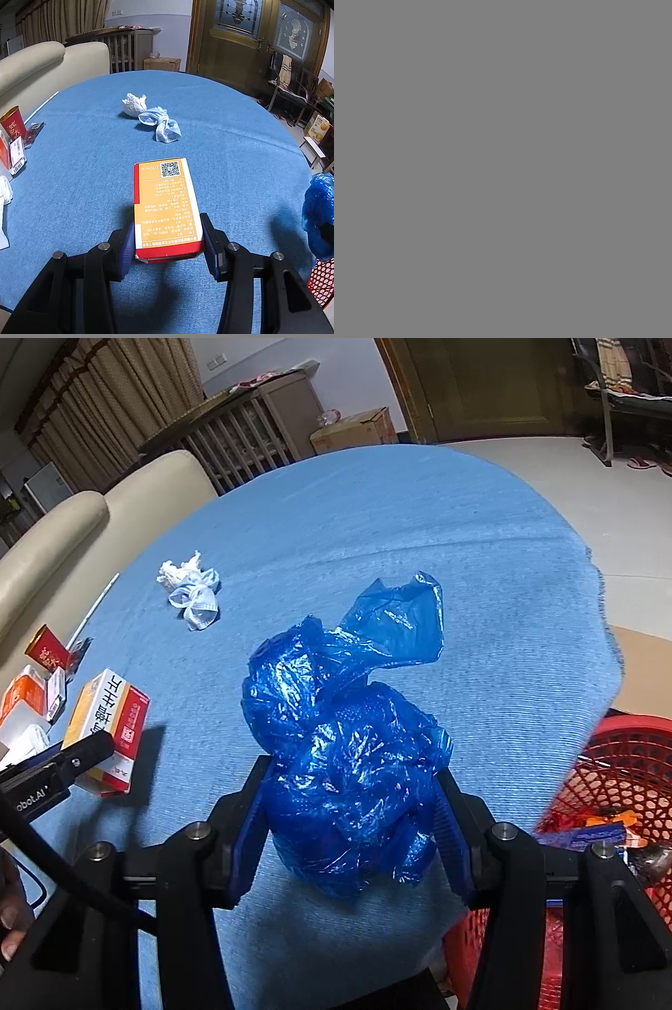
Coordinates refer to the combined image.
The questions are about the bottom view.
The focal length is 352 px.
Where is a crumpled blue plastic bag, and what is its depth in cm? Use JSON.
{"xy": [347, 760], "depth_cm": 10.0}
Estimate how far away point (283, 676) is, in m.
0.116
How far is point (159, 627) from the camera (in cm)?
40.0
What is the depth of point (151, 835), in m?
0.209
